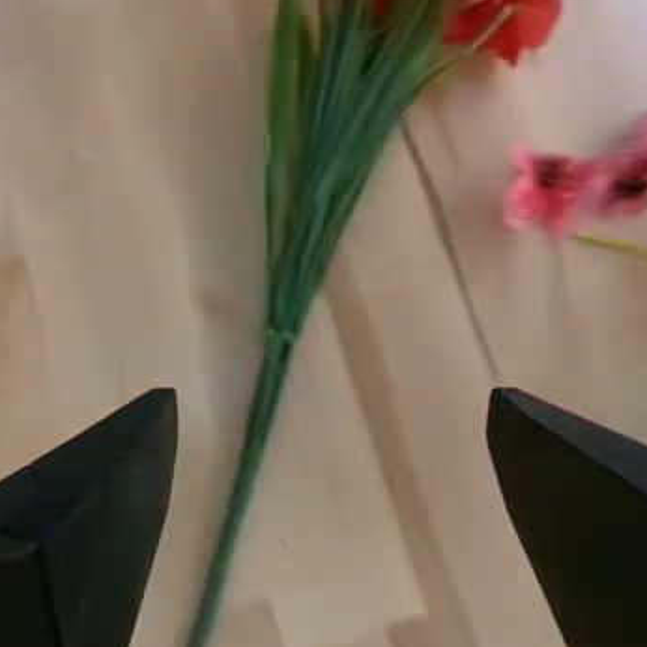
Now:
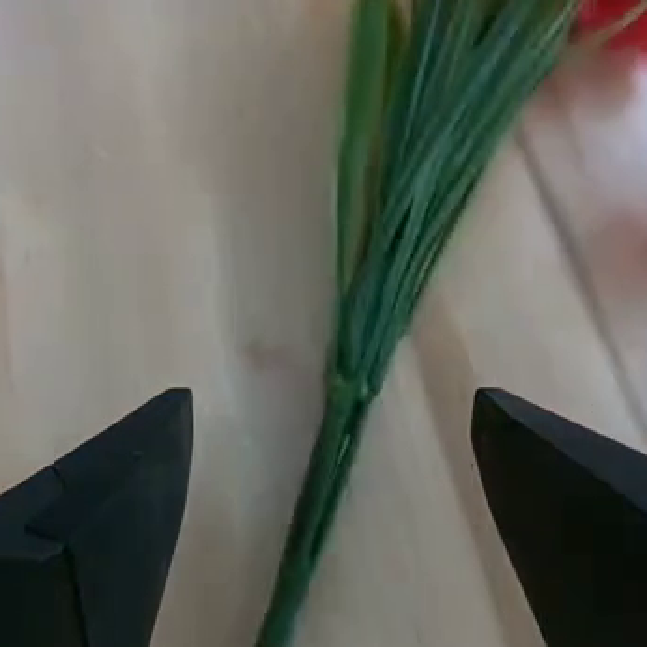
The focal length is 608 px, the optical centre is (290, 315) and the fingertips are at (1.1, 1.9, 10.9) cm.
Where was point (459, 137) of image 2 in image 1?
[350, 151]
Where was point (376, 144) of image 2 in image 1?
[293, 153]
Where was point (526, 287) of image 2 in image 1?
[407, 250]
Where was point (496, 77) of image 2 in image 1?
[377, 104]
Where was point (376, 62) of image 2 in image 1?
[290, 89]
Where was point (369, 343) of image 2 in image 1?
[291, 303]
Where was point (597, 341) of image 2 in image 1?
[457, 290]
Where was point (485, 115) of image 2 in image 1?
[368, 133]
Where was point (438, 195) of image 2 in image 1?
[336, 194]
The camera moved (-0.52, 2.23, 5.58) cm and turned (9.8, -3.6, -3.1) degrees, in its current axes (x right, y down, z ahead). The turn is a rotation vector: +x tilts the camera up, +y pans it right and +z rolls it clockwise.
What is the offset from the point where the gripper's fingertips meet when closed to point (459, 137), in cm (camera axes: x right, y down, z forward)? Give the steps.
In image 1: (350, 151)
Lens distortion: small
With the camera's turn undone = (350, 151) rotated by (-9.8, 3.6, 3.1) degrees = (392, 262)
Parallax in y = 262 - 137 = 125 px
Pixels from centre = 262 - 315 = -53 px
Depth = (focal length × move down - pixels from centre × move ahead) / parallax = (608 × 2.23 - (-53) × 5.58) / 125 = (1355.84 - (-295.74)) / 125 = 1651.58 / 125 = 13.2 cm
Right of the camera = (x - centre x) × depth / focal length = (459 - 290) × 13.2 / 608 = 3.7 cm
Down from the camera = (y - centre y) × depth / focal length = (137 - 315) × 13.2 / 608 = -3.9 cm
Offset = (right, down, depth) - fingertips = (3.7, -3.9, 13.2) - (1.1, 1.9, 10.9) = (2.6, -5.8, 2.3) cm
Between the fingers? no
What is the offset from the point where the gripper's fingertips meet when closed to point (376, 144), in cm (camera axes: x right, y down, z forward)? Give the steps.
In image 1: (293, 153)
Lens distortion: small
With the camera's turn undone = (293, 153) rotated by (-9.8, 3.6, 3.1) degrees = (336, 262)
Parallax in y = 262 - 144 = 118 px
Pixels from centre = 262 - 315 = -53 px
Depth = (focal length × move down - pixels from centre × move ahead) / parallax = (608 × 2.23 - (-53) × 5.58) / 118 = (1355.84 - (-295.74)) / 118 = 1651.58 / 118 = 14.0 cm
Right of the camera = (x - centre x) × depth / focal length = (376 - 290) × 14.0 / 608 = 2.0 cm
Down from the camera = (y - centre y) × depth / focal length = (144 - 315) × 14.0 / 608 = -3.9 cm
Offset = (right, down, depth) - fingertips = (2.0, -3.9, 14.0) - (1.1, 1.9, 10.9) = (0.9, -5.8, 3.1) cm
Between the fingers? no
